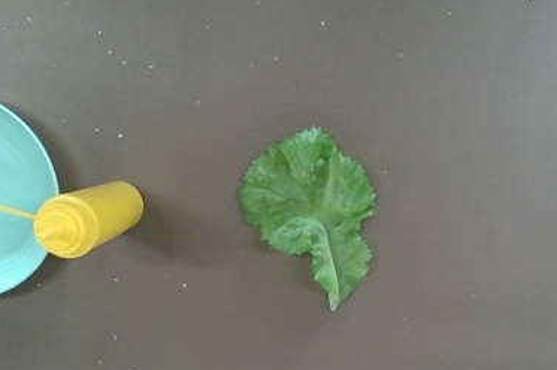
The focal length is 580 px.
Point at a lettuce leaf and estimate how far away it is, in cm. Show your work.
Position in the image: (306, 194)
Endpoints: (263, 155), (369, 260)
Size in the image = √((369 − 263)² + (260 − 155)²) = 149 px
Real size ≈ 14.2 cm
Depth = focal length × real size / size in the image = 580 × 14.2 / 149 = 55.3 cm
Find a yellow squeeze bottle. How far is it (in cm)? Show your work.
Position in the image: (73, 223)
Endpoints: (82, 190), (96, 245)
Size in the image = √((96 − 82)² + (245 − 190)²) = 57 px
Real size ≈ 4.3 cm
Depth = focal length × real size / size in the image = 580 × 4.3 / 57 = 43.8 cm
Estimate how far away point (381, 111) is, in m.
0.535
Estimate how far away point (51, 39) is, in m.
0.537
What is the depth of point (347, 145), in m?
0.543
